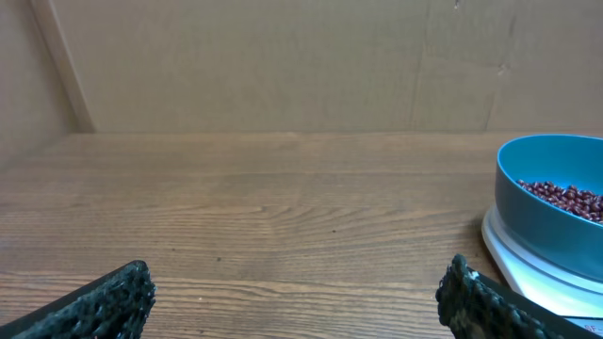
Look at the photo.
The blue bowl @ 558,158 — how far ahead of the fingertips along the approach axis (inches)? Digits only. 9.2
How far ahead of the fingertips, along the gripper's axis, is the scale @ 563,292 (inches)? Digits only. 4.4
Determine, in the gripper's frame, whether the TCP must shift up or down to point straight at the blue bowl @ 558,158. down
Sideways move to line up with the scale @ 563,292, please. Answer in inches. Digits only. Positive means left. -8.5
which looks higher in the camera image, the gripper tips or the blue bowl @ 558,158 the blue bowl @ 558,158
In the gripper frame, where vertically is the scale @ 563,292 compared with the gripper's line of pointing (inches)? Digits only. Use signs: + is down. 5.1
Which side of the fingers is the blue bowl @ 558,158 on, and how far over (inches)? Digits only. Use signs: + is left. -11.1
